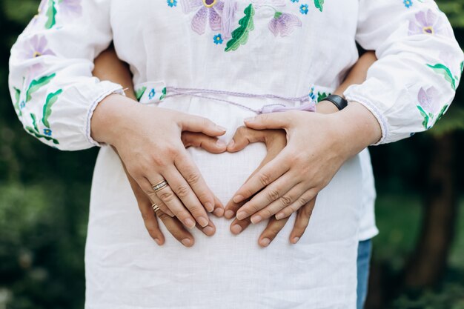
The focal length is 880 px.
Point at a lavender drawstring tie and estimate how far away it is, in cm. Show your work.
Location: (265, 109)
Edge pixels: (166, 90), (314, 106)
Apparent size = sqrt((314 - 166)^2 + (106 - 90)^2) = 149 px
Actual size ≈ 18.1 cm
Distance = focal length * actual size / apparent size = 880 * 18.1 / 149 = 106.9 cm
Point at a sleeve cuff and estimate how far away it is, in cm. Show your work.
Location: (95, 104)
Edge pixels: (87, 139), (113, 83)
Apparent size = sqrt((113 - 87)^2 + (139 - 83)^2) = 62 px
Actual size ≈ 7.4 cm
Distance = focal length * actual size / apparent size = 880 * 7.4 / 62 = 105.0 cm
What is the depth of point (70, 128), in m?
1.053
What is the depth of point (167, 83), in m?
1.086
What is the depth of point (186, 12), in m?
1.053
